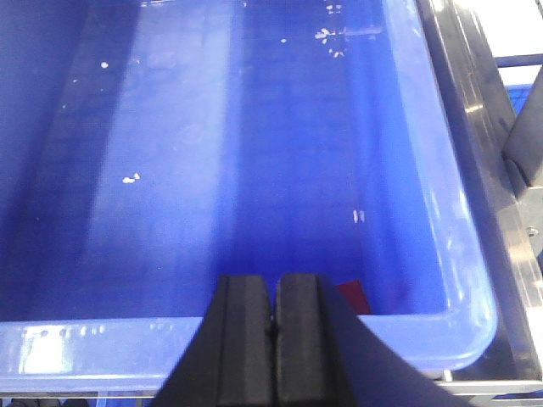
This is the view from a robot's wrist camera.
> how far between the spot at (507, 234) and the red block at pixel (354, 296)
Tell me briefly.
Straight line: 5.0 inches.
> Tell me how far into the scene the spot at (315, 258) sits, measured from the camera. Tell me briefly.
13.7 inches, roughly.
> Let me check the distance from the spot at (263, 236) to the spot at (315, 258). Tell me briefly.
Best guess: 1.9 inches.
